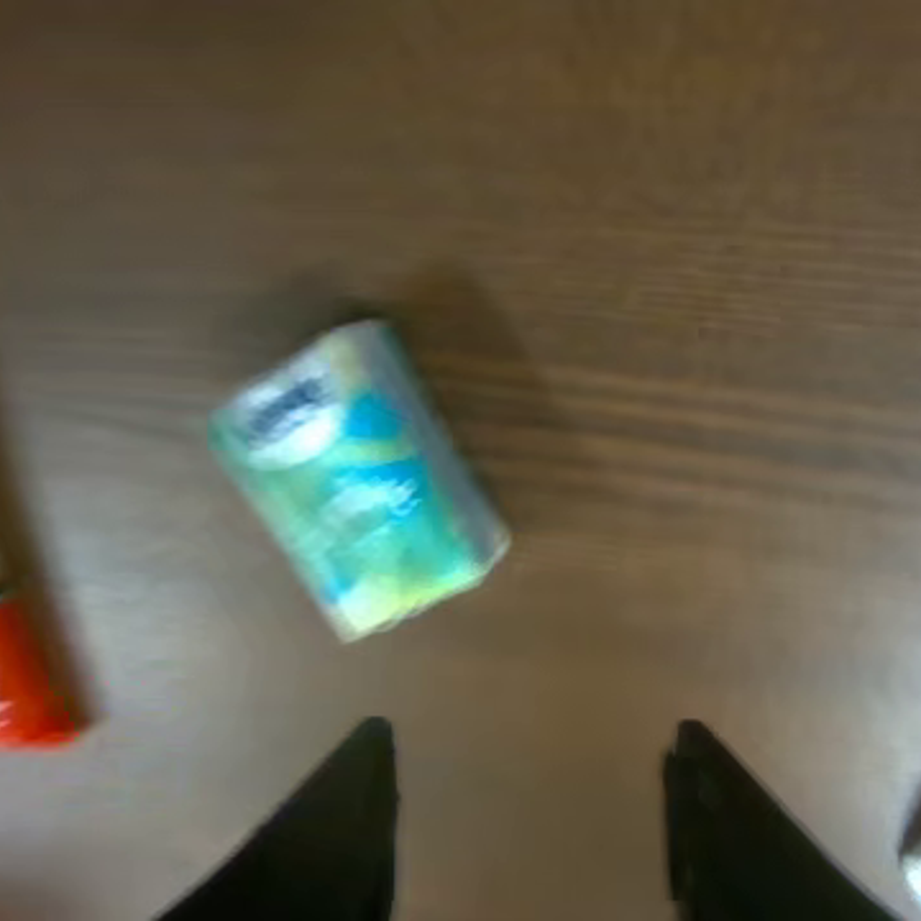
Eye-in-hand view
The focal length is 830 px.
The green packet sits 131 millimeters from the gripper's fingertips.
